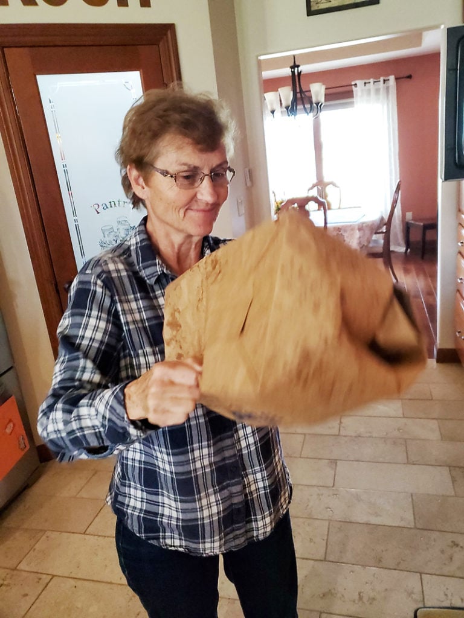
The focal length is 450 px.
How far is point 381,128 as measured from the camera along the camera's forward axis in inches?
236

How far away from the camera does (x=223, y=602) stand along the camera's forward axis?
1.52m

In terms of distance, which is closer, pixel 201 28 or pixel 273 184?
pixel 201 28

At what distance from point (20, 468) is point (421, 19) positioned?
3068mm

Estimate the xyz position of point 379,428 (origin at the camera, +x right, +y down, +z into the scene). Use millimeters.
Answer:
(765, 620, 2336)

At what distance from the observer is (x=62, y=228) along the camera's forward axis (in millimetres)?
2137

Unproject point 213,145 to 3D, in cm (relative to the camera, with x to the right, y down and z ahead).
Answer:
(-3, -28, 76)

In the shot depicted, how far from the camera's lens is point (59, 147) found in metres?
2.07

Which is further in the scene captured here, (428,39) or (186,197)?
(428,39)

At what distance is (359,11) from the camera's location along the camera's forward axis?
2434 mm

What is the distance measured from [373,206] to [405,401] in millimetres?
4330

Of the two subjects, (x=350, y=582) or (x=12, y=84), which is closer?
(x=350, y=582)

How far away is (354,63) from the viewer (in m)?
5.84

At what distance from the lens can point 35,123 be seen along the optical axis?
2000mm

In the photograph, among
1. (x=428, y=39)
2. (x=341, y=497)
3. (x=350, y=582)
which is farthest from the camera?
(x=428, y=39)

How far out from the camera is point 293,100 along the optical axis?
12.3ft

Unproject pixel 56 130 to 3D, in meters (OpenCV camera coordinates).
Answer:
(-0.80, -0.81, 2.05)

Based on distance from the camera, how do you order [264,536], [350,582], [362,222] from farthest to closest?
[362,222] > [350,582] > [264,536]

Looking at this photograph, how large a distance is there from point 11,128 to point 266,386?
207 cm

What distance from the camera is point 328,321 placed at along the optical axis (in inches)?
14.4

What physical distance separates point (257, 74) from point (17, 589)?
275 cm

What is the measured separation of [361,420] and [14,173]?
2112mm

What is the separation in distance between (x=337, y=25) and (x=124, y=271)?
238 cm
